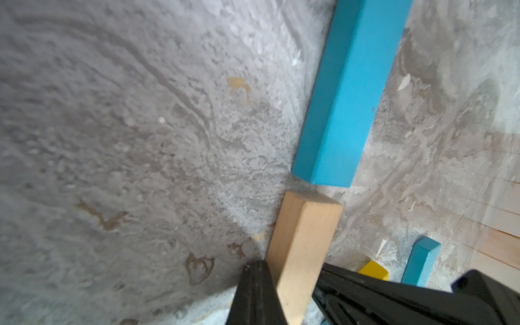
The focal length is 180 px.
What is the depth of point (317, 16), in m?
0.074
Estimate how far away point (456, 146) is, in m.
0.185
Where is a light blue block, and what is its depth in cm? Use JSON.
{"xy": [367, 26], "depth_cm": 6.9}
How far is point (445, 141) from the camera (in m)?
0.168
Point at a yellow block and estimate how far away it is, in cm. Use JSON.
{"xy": [372, 270], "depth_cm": 15.6}
